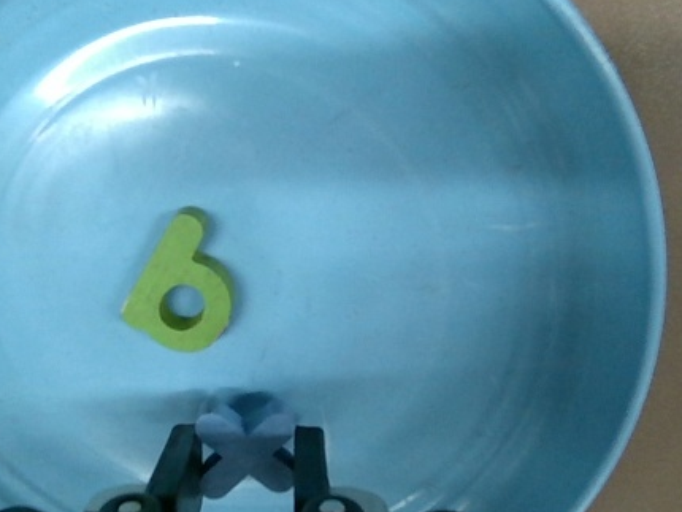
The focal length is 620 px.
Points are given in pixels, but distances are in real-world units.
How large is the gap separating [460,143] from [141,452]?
0.117 m

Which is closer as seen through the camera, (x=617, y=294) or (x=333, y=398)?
(x=617, y=294)

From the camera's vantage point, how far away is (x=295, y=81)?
0.457 feet

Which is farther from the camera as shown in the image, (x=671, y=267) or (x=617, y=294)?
(x=671, y=267)

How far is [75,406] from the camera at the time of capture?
160 mm

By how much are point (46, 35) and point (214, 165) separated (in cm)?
4.7

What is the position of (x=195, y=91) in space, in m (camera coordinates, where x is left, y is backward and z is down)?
(0.033, -0.139, -0.038)

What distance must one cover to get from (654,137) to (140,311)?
13.0 centimetres

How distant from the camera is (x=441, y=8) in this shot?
0.423 ft

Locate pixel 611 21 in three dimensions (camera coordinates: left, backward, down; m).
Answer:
(-0.061, -0.145, -0.054)

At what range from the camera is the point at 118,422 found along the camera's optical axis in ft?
0.532

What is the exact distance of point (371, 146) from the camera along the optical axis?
0.145 meters

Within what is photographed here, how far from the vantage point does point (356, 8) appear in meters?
0.132

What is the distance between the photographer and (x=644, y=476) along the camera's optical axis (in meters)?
0.182

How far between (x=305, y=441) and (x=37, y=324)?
0.075m

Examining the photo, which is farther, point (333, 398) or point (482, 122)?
point (333, 398)

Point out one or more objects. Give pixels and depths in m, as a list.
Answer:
- small blue x-shaped letter (245, 447): 0.152 m

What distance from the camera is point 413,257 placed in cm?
15.3
